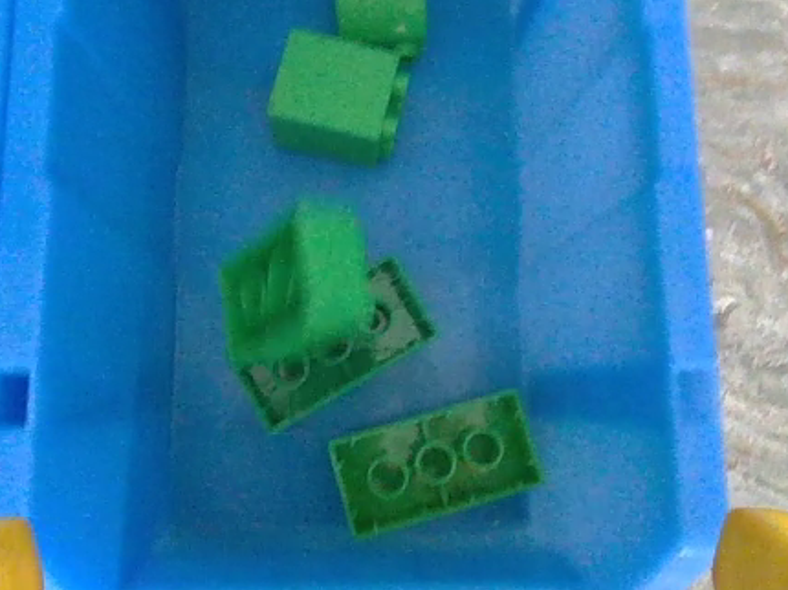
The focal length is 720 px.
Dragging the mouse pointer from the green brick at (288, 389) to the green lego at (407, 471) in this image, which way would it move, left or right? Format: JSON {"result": "right"}
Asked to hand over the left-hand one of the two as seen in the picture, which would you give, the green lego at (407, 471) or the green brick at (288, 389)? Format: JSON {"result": "the green brick"}
